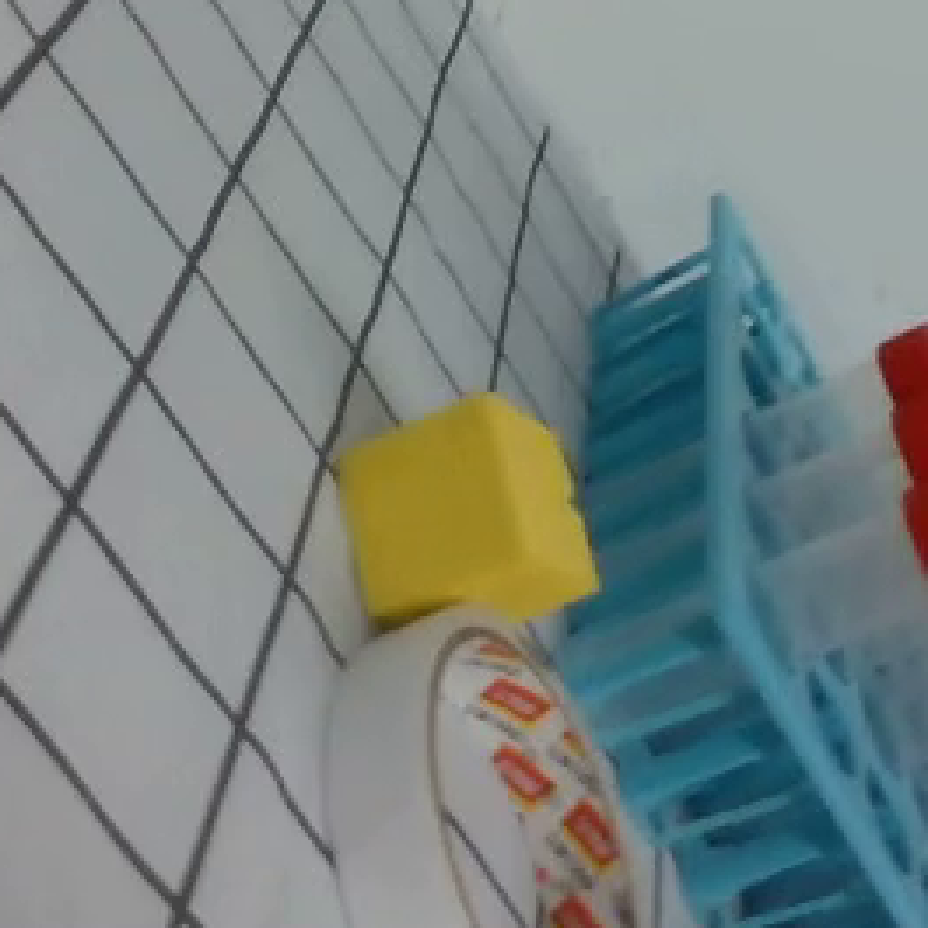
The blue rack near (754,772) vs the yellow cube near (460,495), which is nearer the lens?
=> The yellow cube
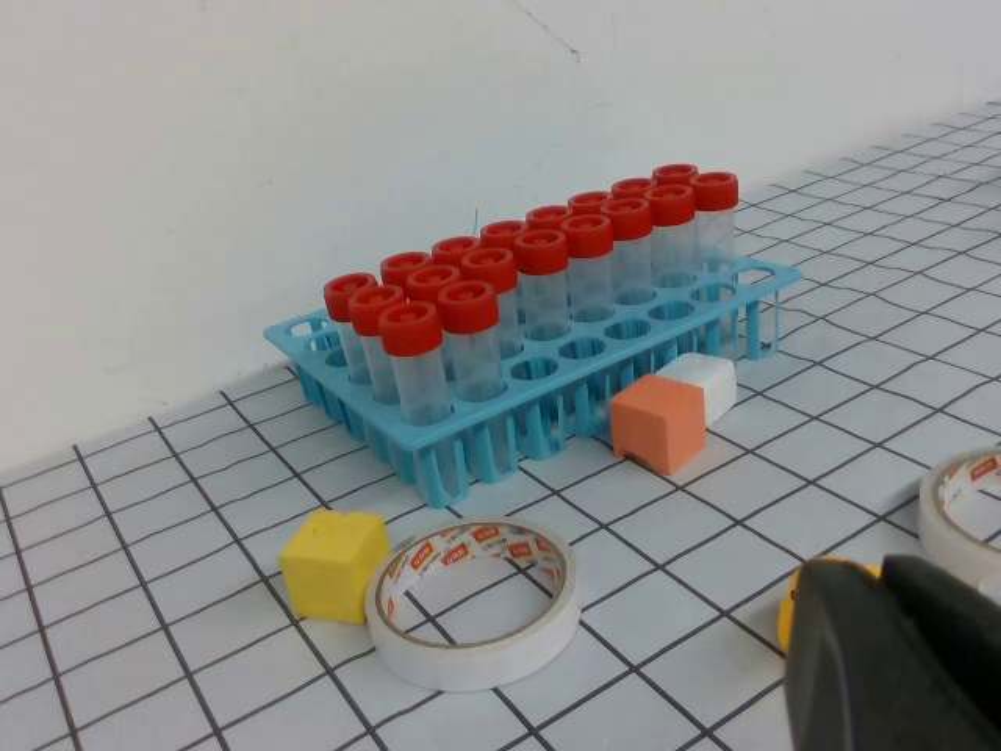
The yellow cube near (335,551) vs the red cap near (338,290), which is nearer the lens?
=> The yellow cube
